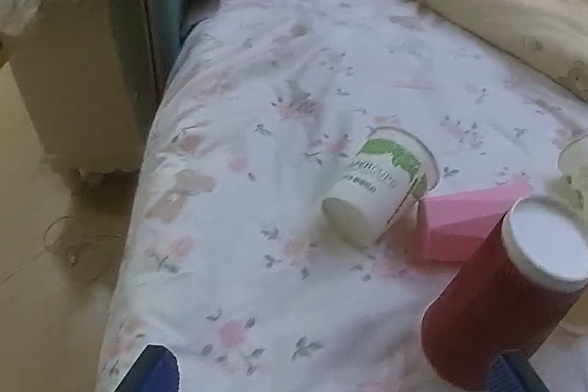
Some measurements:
Sweeping your eyes across the image from left to right, which do you reach first, the green-print white cup located at 377,190 or the red ribbed paper cup located at 497,310?
Answer:
the green-print white cup
Is this statement true or false: the red ribbed paper cup located at 497,310 is not to the left of the green-print white cup located at 377,190?
Answer:
true
